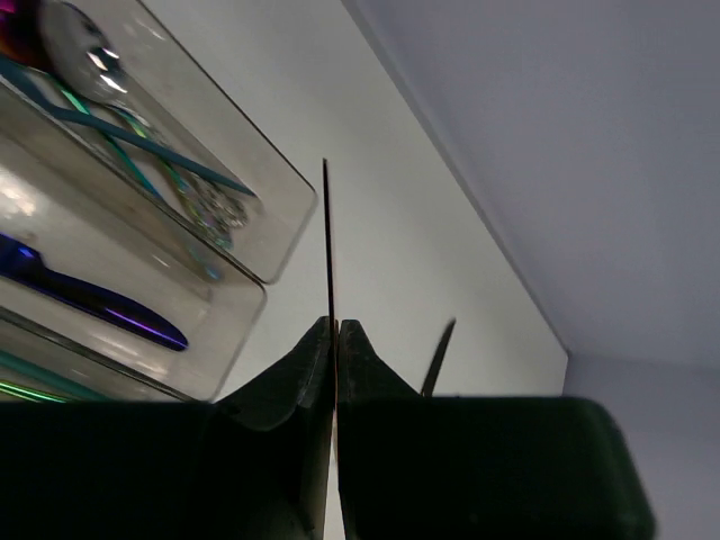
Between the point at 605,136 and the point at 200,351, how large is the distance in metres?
0.451

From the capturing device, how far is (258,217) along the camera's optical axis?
0.339m

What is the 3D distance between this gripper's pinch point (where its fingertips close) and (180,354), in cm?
18.4

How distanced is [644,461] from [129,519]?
3.261 feet

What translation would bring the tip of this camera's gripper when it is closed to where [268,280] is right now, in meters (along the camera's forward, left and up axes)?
(0.196, 0.063, 0.014)

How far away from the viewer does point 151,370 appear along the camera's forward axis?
27.7cm

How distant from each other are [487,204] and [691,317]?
0.388 metres

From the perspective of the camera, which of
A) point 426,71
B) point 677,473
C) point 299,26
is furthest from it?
point 677,473

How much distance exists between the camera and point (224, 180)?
0.306 m

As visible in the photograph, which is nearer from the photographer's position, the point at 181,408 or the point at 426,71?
the point at 181,408

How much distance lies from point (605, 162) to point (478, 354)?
0.290 m

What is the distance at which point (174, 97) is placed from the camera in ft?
0.944

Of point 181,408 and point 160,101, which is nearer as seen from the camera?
point 181,408

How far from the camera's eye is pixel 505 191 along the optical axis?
23.29 inches

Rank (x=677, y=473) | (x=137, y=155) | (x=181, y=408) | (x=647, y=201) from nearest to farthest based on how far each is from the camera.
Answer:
(x=181, y=408) < (x=137, y=155) < (x=647, y=201) < (x=677, y=473)

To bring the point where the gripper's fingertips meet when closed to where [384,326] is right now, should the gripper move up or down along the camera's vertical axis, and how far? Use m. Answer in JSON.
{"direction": "down", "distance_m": 0.034}

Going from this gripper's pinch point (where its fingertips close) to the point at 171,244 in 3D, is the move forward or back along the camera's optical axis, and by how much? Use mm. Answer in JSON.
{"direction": "forward", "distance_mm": 136}

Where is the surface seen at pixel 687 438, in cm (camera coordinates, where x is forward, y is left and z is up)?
(77.7, -59.5, -28.8)

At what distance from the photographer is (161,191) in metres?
0.280

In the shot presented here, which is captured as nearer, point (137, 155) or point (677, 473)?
point (137, 155)

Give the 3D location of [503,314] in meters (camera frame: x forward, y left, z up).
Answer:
(0.678, -0.228, -0.057)

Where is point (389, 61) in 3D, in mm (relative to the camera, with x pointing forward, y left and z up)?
(468, -37, 231)

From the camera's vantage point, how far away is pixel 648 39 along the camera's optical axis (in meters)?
0.364

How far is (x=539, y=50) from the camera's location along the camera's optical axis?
40.5 cm

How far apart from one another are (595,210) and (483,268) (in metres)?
0.160

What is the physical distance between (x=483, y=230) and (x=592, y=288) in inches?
9.60

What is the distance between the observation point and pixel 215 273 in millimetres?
311
